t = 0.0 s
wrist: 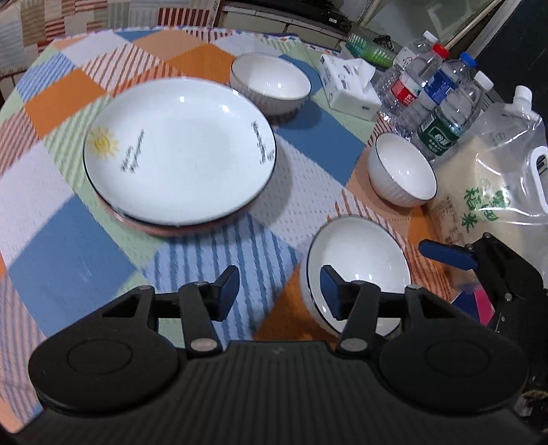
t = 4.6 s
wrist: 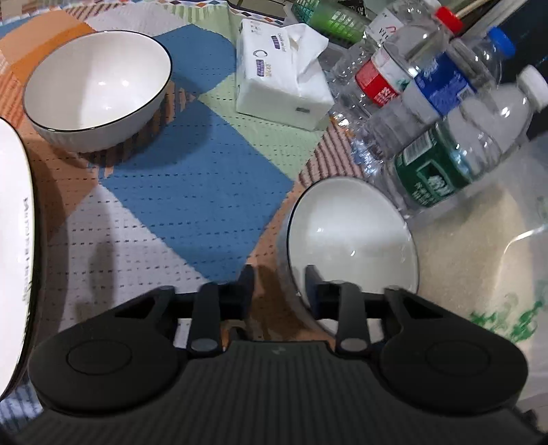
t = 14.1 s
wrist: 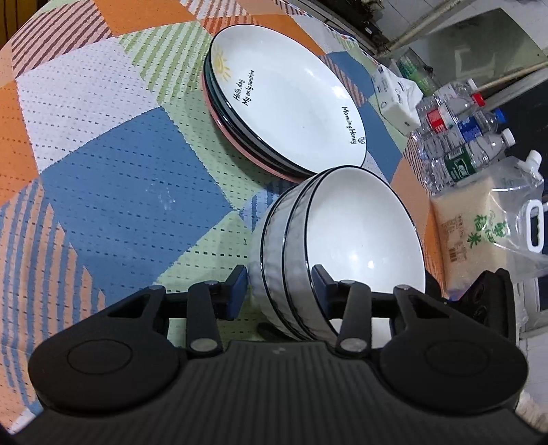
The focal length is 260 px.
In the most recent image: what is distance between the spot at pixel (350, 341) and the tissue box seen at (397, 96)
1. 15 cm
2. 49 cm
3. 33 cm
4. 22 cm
2.
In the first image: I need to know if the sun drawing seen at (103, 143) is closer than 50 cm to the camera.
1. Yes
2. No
1.
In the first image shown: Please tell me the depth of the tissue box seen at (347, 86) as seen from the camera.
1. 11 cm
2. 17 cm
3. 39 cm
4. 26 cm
3.
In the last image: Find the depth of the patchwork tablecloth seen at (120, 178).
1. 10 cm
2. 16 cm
2.
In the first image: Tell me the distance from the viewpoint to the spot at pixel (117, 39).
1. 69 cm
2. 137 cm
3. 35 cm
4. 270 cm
3.
